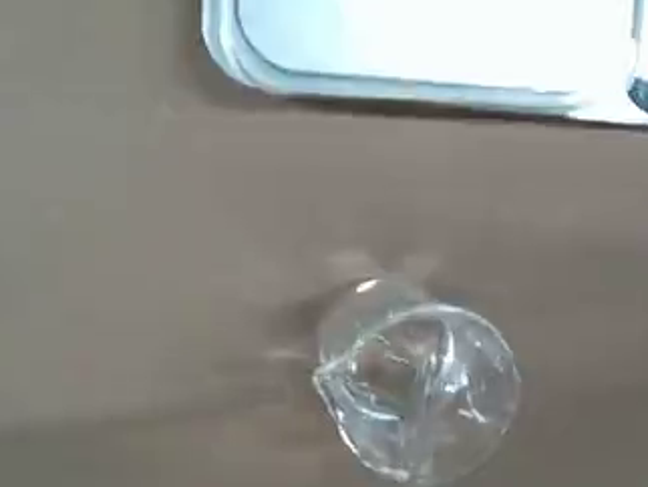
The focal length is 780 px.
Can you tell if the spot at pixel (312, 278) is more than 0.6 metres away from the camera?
No

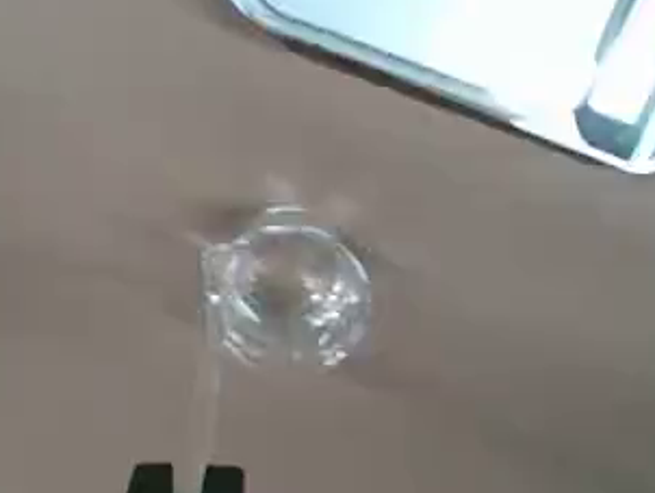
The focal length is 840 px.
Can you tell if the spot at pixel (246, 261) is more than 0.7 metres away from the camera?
No

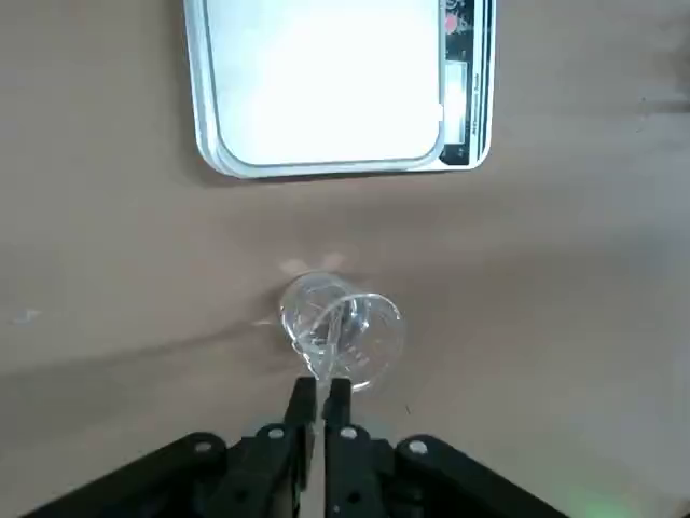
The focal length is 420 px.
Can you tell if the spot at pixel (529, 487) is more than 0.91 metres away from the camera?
No

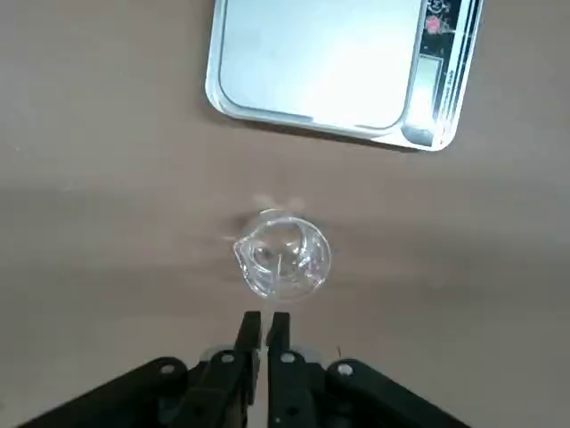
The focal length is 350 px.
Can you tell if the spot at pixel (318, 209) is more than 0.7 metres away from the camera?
No

